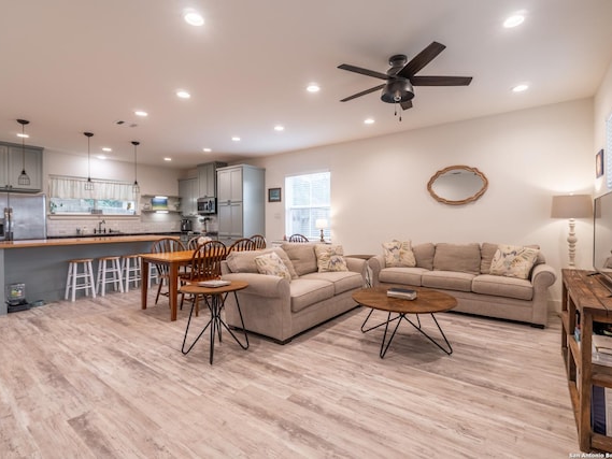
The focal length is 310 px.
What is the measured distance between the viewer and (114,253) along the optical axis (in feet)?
18.1

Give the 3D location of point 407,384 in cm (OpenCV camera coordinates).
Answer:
(74, 113, 226)

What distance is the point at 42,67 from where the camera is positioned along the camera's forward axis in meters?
3.08

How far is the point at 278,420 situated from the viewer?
189 centimetres

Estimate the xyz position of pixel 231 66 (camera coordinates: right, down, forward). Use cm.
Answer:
(-71, -157, 302)

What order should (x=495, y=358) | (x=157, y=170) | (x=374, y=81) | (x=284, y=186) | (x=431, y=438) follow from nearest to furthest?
1. (x=431, y=438)
2. (x=495, y=358)
3. (x=374, y=81)
4. (x=284, y=186)
5. (x=157, y=170)

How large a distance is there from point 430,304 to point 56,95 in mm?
4683

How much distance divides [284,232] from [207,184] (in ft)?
7.84

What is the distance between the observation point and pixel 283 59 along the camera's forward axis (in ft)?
9.48

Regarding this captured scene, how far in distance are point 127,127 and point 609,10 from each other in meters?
5.72

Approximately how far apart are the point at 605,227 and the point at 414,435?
1978 mm

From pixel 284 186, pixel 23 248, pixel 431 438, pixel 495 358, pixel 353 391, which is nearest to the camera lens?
pixel 431 438

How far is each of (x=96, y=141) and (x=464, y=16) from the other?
6147 millimetres

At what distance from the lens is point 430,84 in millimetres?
2702

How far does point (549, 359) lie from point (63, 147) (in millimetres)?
8312

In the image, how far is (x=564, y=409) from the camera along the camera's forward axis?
1917 millimetres

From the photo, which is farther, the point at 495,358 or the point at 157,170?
the point at 157,170

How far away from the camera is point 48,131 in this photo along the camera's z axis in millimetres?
5235

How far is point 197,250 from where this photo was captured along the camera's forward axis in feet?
12.9

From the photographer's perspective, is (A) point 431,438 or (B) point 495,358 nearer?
(A) point 431,438

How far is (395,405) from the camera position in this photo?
2007 millimetres

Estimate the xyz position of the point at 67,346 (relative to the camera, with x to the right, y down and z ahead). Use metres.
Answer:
(-2.29, 1.13, 3.09)

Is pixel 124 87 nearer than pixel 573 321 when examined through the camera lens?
No
